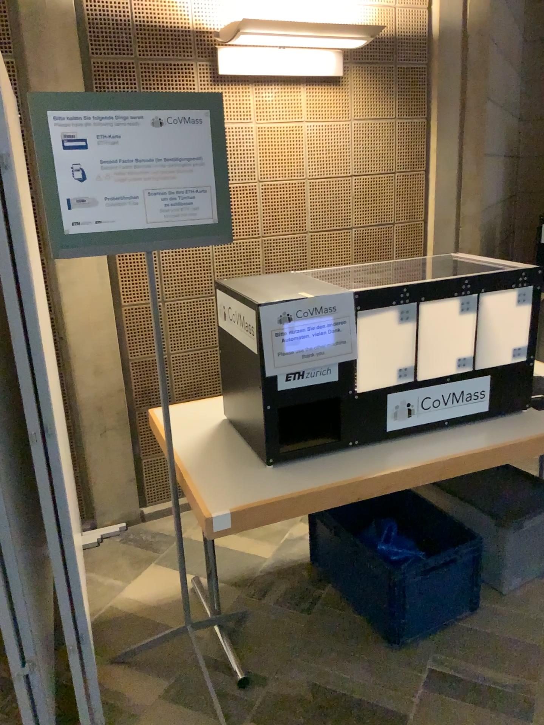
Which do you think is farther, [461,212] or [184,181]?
[461,212]

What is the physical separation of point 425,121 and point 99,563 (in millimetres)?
2646

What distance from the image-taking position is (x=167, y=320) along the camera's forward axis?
2781 millimetres

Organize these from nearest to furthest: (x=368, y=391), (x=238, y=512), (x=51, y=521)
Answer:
(x=51, y=521)
(x=238, y=512)
(x=368, y=391)

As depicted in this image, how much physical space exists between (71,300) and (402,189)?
175 centimetres

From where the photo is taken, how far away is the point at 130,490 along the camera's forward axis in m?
2.91

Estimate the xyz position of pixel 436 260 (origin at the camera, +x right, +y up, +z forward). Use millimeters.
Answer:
(832, 473, 3037)

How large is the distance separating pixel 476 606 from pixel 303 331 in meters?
1.32

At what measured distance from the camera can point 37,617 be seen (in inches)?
62.4

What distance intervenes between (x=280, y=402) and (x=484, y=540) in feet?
3.63

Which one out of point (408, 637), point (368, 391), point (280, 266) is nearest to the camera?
point (368, 391)

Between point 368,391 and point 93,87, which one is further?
point 93,87

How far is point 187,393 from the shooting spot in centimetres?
291

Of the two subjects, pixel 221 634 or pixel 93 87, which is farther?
pixel 93 87

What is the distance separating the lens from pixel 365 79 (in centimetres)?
291

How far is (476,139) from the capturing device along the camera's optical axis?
10.5 feet

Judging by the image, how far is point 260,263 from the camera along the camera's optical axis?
9.63ft

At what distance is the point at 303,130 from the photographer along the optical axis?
2842 millimetres

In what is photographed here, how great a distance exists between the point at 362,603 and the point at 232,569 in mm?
585

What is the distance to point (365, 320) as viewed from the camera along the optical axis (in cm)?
184

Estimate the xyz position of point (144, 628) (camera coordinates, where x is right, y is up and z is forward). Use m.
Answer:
(-0.47, -1.02, 2.24)

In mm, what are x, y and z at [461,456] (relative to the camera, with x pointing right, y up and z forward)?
(606, -322, 1917)

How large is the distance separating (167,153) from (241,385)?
81 centimetres
